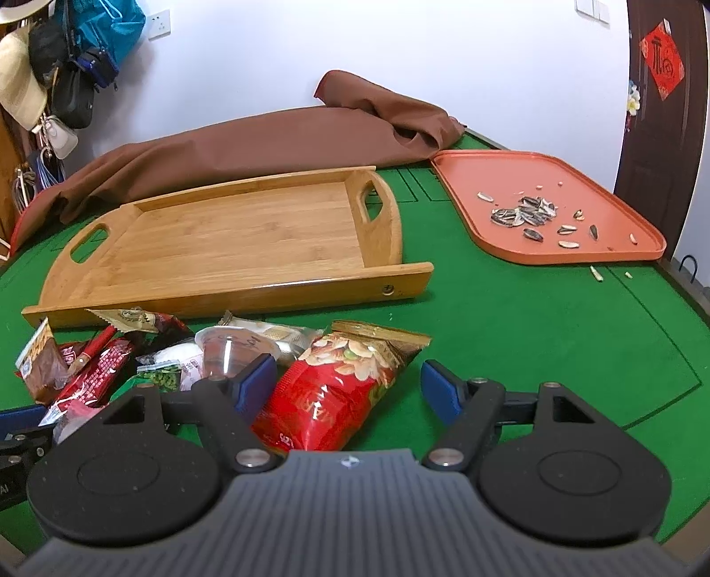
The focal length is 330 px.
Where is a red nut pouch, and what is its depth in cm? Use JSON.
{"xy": [329, 391], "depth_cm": 11.7}
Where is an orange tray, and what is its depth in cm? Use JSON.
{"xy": [499, 175], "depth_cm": 44.6}
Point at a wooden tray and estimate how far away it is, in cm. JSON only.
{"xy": [294, 241], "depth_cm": 29.4}
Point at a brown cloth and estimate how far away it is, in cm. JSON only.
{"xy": [366, 125], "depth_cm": 53.7}
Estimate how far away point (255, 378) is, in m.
0.110
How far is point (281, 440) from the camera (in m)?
0.109
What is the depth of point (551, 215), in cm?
32.1
